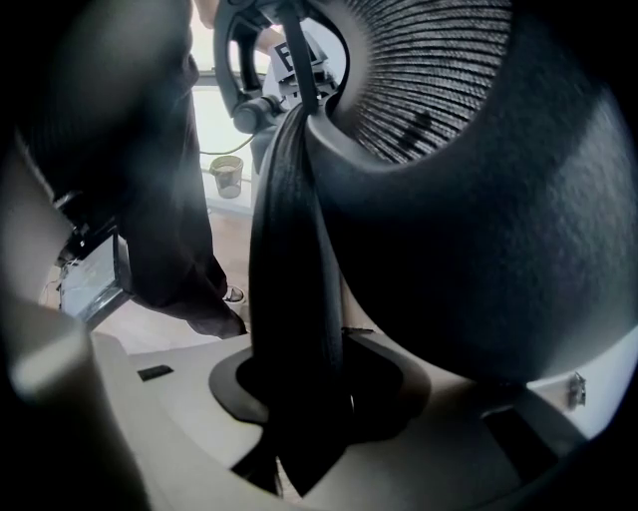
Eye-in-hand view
* **closest to lens, the surface at [215, 239] or the surface at [243, 211]:** The surface at [215, 239]
* **viewer distance to the surface at [238, 215]:** 45in
* **distance from the surface at [239, 164] to the surface at [220, 191]:** 10in
* **est. distance the surface at [214, 186] to the surface at [243, 211]:** 14in
* **camera depth of the surface at [220, 191]:** 40in
* **the surface at [214, 186] distance from lens:** 42in
